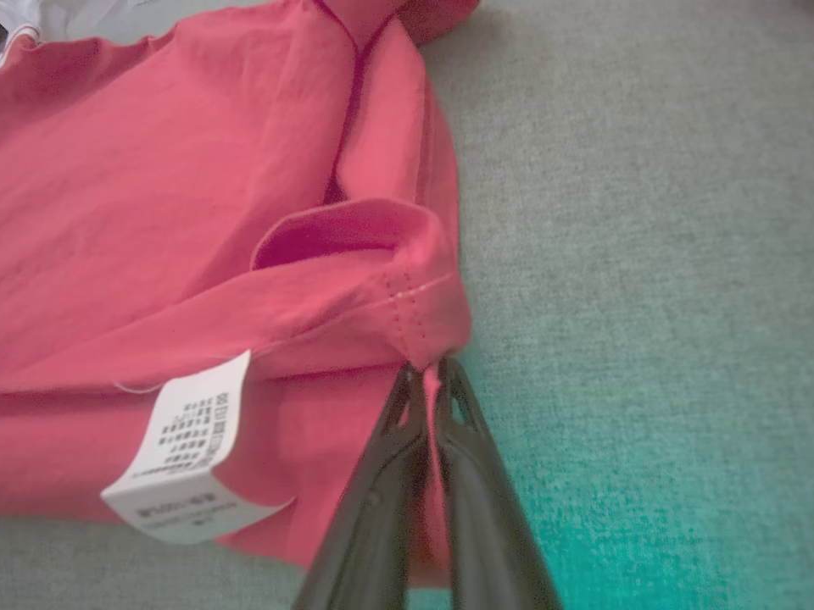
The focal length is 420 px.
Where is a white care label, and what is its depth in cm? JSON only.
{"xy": [167, 496], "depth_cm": 8.5}
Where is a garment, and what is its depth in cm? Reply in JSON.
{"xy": [182, 217], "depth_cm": 15.4}
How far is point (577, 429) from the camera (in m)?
0.10
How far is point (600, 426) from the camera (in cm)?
10.2
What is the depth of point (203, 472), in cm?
8.3
